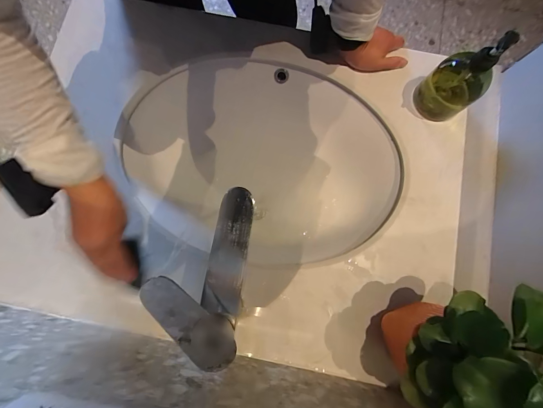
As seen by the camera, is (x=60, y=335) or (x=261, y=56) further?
(x=261, y=56)

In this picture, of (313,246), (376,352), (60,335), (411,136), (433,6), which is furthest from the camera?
(433,6)

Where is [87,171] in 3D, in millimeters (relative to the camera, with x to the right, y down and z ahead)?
(-219, -39, 329)

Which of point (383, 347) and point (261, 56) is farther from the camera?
point (261, 56)

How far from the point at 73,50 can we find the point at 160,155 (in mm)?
245

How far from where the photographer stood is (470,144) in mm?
525

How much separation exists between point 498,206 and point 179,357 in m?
0.57

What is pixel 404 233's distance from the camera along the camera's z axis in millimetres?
490

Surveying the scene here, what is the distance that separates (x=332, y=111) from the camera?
58.6 cm

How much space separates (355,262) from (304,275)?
8.8 centimetres

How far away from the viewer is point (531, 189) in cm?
46.0

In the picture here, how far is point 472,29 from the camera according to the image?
3.868ft

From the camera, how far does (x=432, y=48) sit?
1.14 meters

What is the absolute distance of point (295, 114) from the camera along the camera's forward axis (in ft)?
2.01

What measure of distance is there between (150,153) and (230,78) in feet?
0.73

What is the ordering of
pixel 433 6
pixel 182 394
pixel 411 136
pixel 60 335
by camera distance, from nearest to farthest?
pixel 182 394 → pixel 60 335 → pixel 411 136 → pixel 433 6

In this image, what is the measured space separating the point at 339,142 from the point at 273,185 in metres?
0.17

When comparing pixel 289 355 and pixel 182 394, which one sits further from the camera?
pixel 289 355

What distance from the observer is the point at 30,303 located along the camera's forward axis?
0.45m

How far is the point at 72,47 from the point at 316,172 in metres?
0.54

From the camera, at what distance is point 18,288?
45.1 cm

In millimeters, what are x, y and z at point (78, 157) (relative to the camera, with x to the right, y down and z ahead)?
(-225, -54, 321)

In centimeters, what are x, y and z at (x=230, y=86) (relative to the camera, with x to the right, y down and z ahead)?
(-8.7, -24.6, 58.2)
